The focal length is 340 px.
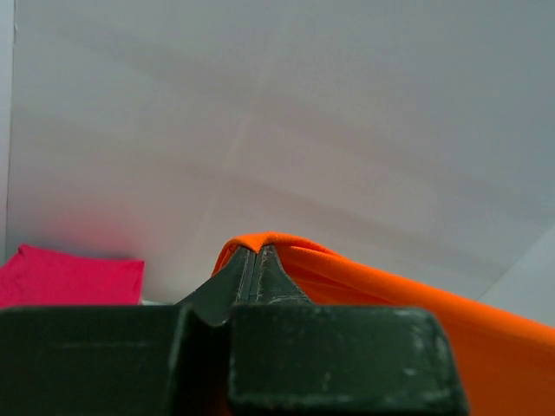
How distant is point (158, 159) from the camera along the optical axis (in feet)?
2.141

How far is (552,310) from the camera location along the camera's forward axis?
31.68 inches

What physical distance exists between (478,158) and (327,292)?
721 mm

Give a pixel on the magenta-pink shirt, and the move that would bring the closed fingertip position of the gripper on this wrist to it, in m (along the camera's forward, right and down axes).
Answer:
(69, 276), offset (0.505, -0.385, 0.109)

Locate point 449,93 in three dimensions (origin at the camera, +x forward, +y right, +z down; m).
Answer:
(0.645, 0.341, -0.226)

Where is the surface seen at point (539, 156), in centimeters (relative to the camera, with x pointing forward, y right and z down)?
(74.3, 59.4, -12.1)

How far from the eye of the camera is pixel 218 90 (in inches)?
23.52

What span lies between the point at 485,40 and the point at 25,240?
981 millimetres

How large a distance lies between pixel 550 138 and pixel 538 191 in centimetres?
13.7

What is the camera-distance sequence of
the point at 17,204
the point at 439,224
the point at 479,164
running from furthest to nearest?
the point at 439,224
the point at 479,164
the point at 17,204

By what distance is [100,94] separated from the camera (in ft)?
1.899

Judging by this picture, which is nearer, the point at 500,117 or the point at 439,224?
the point at 500,117

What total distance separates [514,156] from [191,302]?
0.868 m

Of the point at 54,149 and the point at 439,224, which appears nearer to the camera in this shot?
the point at 54,149

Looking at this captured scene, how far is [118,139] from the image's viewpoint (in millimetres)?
624

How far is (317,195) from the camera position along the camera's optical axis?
0.737 m

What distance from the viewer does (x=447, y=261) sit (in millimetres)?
890

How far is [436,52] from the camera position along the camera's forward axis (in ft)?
1.975
